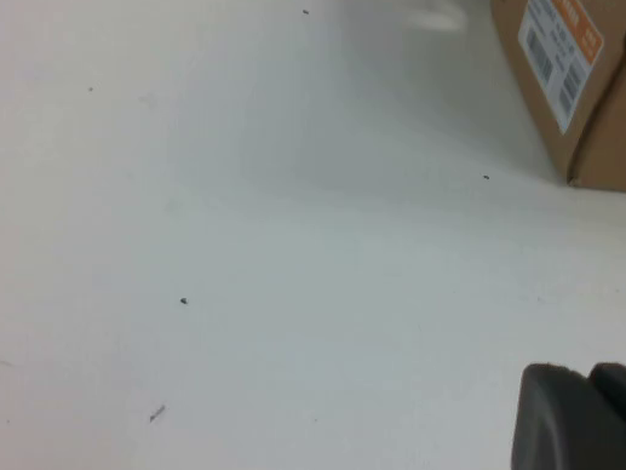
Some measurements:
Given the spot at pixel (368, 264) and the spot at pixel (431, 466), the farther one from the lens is the spot at pixel (368, 264).
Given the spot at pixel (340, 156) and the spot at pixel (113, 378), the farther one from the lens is the spot at pixel (340, 156).
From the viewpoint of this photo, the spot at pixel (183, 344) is 0.253 m away.
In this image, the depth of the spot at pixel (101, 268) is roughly 0.275 m.
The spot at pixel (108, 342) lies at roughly 0.250 m from the camera.
